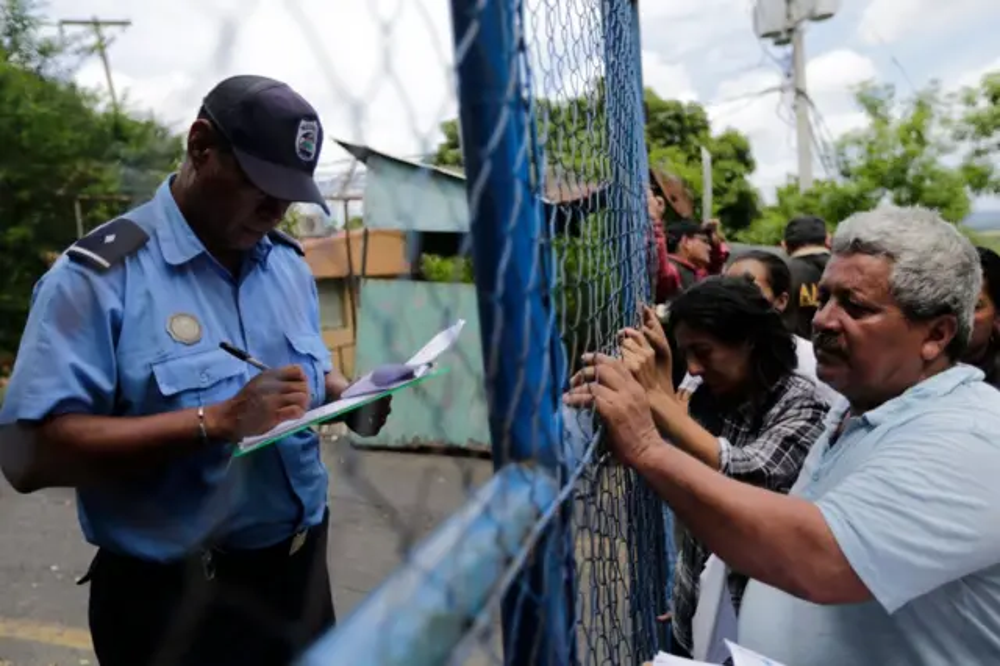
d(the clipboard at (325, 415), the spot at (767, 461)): 1.01 m
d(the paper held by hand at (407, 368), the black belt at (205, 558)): 0.47 m
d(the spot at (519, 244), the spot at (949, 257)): 0.95 m
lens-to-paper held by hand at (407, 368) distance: 2.10 m
